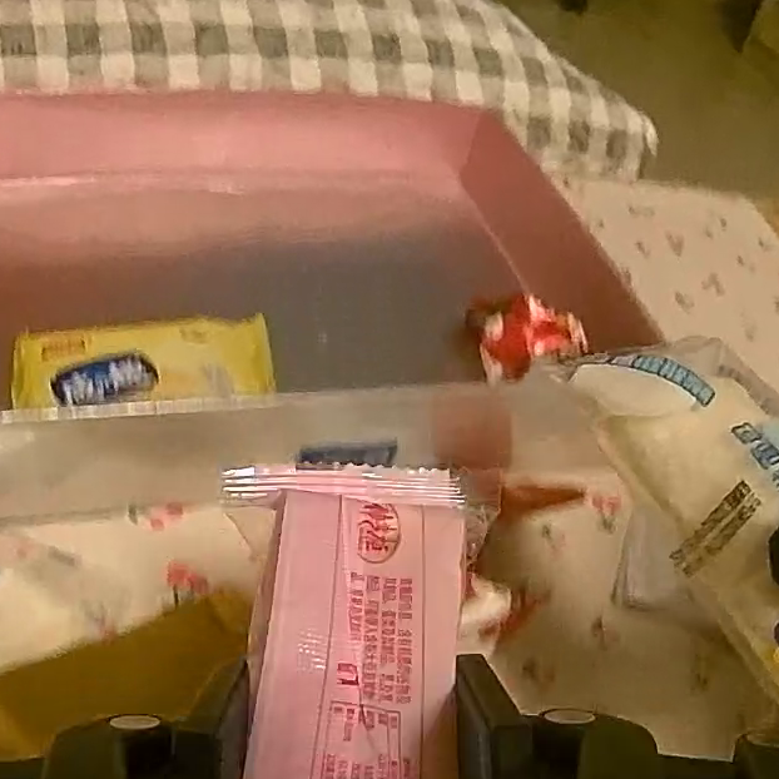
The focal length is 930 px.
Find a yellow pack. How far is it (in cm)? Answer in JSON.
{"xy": [142, 371], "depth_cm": 29.1}
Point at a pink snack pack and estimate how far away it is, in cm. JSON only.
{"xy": [367, 653], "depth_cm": 14.4}
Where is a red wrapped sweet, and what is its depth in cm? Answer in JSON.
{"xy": [527, 333], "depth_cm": 33.3}
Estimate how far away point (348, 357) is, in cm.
35.2
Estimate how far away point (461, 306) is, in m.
0.389
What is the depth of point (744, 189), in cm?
136.3
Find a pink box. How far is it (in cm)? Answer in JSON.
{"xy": [158, 471], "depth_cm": 27.3}
